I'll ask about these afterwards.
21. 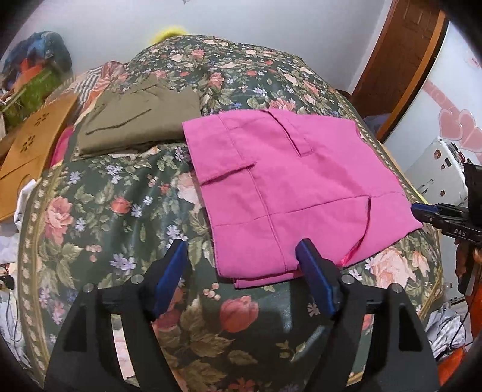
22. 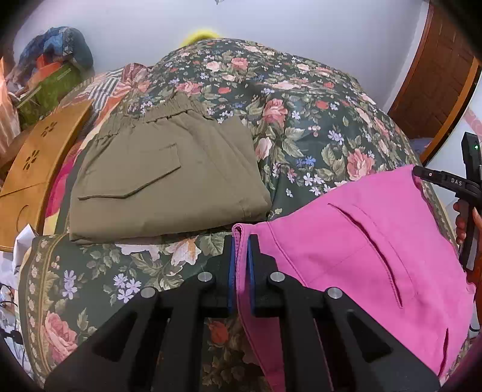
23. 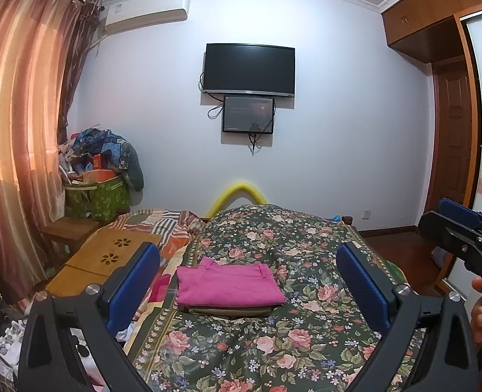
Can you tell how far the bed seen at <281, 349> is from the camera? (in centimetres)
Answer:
32.3 cm
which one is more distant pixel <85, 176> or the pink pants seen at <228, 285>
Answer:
pixel <85, 176>
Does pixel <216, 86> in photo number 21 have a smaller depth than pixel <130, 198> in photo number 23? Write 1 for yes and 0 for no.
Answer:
1
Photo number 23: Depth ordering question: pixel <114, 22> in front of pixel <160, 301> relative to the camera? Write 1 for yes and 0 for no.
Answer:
0
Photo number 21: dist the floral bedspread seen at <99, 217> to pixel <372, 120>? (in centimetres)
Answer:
204.5 cm
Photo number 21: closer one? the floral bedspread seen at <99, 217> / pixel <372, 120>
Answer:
the floral bedspread seen at <99, 217>
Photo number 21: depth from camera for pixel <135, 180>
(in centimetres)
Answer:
18.6 cm
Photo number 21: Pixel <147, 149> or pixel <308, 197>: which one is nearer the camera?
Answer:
pixel <308, 197>
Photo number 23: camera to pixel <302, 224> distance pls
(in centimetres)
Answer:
92.6 cm
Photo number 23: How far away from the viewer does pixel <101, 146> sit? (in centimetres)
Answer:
140.5 cm
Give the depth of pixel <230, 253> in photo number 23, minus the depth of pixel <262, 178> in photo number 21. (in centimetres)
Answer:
61.9 cm
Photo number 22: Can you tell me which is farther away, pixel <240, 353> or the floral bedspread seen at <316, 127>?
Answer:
the floral bedspread seen at <316, 127>
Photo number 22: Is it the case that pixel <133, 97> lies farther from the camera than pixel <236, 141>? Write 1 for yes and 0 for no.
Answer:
1
